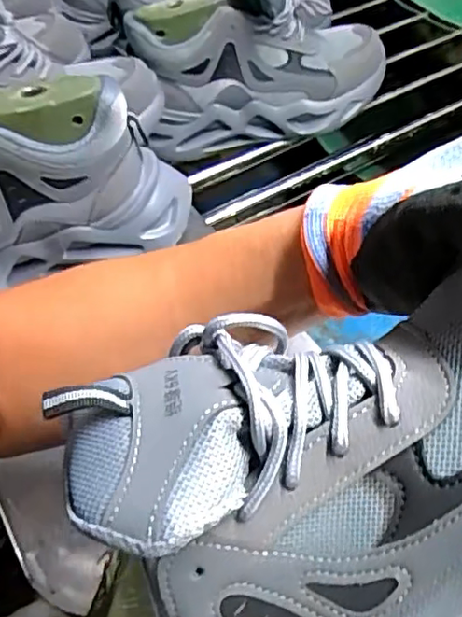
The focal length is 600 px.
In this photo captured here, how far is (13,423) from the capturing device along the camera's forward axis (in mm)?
316

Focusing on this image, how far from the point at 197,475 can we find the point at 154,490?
0.041 ft

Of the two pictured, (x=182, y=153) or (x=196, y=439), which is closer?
(x=196, y=439)

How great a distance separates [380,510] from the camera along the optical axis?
0.176 m

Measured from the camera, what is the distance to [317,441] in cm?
18.1

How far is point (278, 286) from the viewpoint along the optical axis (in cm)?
26.6

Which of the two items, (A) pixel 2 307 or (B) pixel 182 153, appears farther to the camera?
(B) pixel 182 153

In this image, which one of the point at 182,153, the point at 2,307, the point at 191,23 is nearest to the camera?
the point at 2,307

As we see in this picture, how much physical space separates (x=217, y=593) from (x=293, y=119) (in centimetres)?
57.5

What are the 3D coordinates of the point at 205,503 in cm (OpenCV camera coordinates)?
(-0.7, 5.7, 17.2)

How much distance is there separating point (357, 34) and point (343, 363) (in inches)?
23.49

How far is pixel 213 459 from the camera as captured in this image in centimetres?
17.5

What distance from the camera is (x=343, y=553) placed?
7.07 inches

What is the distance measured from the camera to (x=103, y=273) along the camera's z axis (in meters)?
0.312

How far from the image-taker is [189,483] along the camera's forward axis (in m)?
0.172

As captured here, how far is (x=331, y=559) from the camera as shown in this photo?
0.594 ft

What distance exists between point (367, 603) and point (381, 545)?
0.020 meters

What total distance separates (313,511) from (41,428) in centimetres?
18.6

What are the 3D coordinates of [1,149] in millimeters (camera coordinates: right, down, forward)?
(-151, -104, 440)

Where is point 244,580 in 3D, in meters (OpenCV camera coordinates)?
(0.004, 0.087, 0.185)

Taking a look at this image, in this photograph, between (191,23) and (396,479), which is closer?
(396,479)

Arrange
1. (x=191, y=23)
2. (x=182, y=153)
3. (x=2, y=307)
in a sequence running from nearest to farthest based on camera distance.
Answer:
(x=2, y=307), (x=191, y=23), (x=182, y=153)

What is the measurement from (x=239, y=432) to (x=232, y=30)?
542 mm
